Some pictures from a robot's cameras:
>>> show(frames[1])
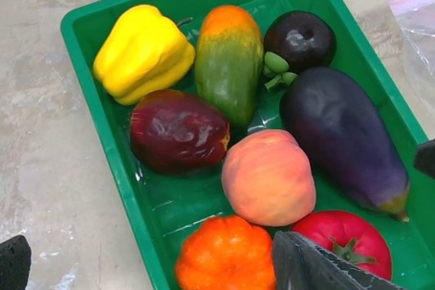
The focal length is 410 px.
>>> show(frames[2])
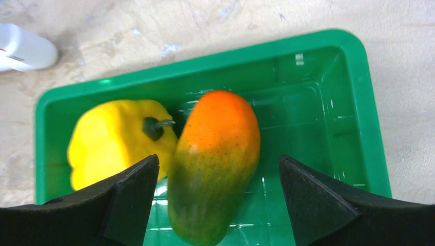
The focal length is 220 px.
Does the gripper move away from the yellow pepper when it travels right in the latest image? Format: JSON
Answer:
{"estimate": true}
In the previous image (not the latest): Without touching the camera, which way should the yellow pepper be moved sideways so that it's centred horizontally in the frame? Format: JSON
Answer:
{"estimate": "right"}
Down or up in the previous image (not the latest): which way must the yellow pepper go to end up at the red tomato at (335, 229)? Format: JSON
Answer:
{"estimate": "down"}
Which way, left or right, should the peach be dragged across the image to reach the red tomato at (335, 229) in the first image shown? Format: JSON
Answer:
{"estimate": "right"}
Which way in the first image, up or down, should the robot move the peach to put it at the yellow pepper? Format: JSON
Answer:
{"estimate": "up"}
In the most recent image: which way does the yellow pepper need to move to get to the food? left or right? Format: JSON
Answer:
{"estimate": "right"}
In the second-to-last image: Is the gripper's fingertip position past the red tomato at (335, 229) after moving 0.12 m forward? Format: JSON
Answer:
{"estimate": true}
